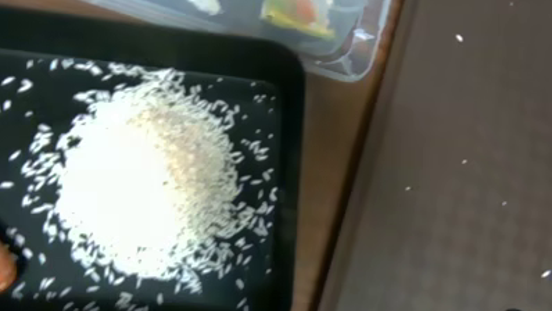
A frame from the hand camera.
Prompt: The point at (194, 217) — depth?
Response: About 11.6 in.

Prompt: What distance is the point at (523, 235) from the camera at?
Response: About 12.4 in.

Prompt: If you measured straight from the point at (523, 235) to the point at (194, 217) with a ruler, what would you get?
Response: About 9.2 in.

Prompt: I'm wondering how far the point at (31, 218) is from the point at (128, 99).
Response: About 3.8 in.

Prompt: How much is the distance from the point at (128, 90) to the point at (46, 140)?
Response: About 2.4 in.

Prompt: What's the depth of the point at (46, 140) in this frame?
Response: About 11.8 in.

